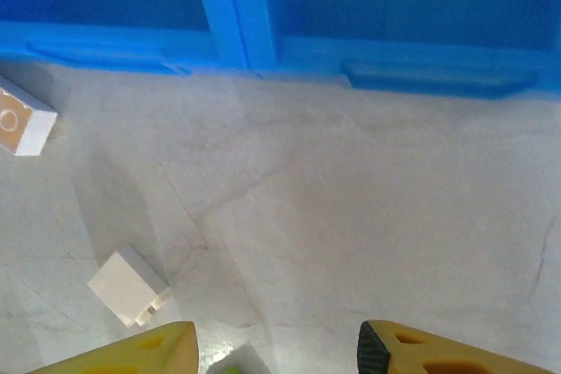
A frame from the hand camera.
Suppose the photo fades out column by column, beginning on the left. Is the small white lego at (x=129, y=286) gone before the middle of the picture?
yes
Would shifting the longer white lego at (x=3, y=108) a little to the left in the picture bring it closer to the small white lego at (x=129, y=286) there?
no
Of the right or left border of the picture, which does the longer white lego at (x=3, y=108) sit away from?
right
